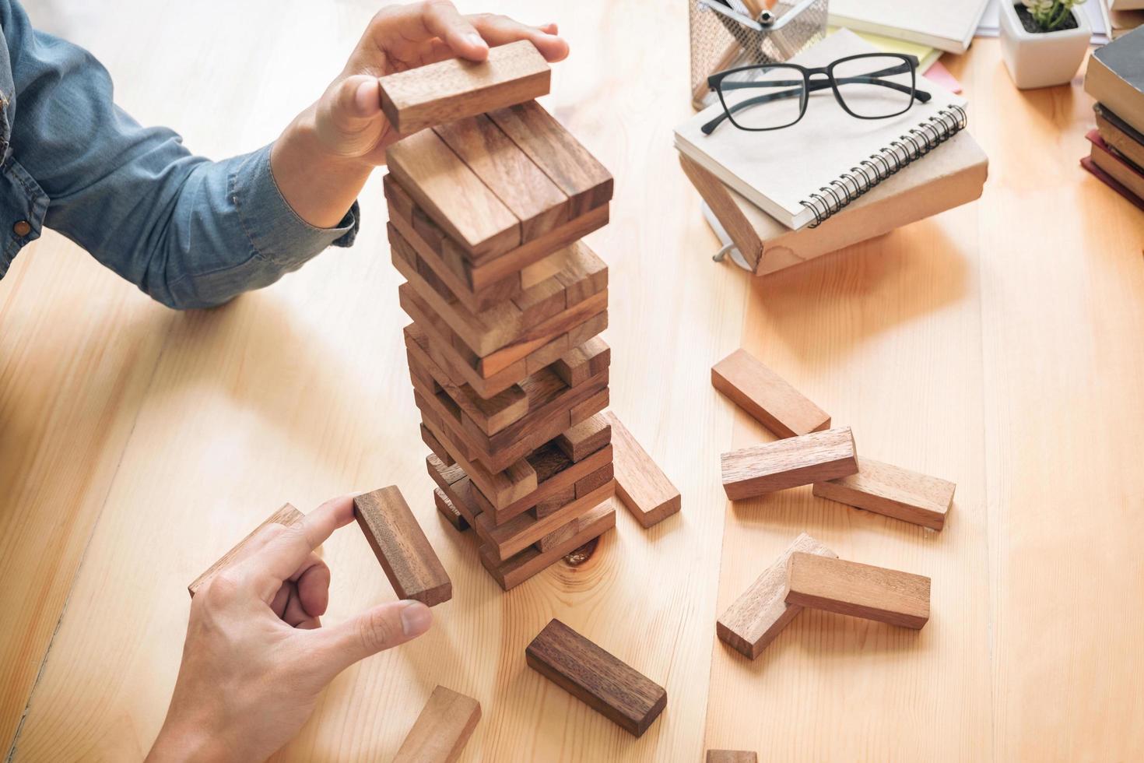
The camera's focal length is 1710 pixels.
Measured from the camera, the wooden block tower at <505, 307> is 827 millimeters away.
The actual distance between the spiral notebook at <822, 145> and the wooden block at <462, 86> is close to 337 millimeters.
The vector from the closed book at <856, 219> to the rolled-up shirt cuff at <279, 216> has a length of 357 millimeters.
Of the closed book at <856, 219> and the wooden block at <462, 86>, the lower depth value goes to the wooden block.
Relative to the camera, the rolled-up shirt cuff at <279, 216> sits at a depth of 1025 millimeters.
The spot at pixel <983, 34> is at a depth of 1217 millimeters.
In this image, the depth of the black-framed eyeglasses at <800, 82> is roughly 1107 millimeters.
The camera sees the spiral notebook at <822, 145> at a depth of 1079 millimeters.
